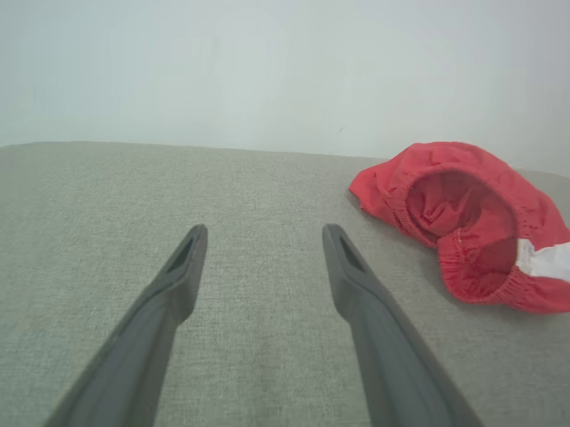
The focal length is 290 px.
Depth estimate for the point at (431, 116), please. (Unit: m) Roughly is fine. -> About 0.66 m
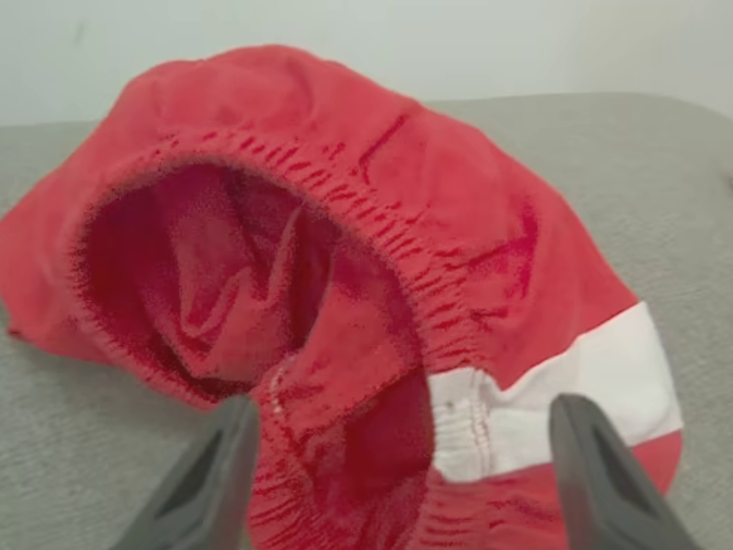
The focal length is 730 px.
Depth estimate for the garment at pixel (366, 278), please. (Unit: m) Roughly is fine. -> About 0.16 m
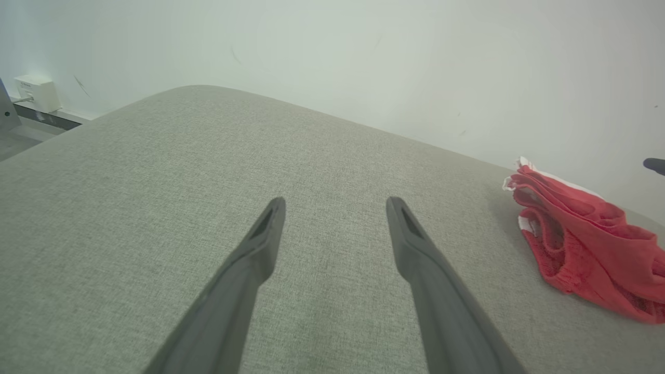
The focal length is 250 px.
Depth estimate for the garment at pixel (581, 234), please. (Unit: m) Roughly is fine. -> About 0.22 m
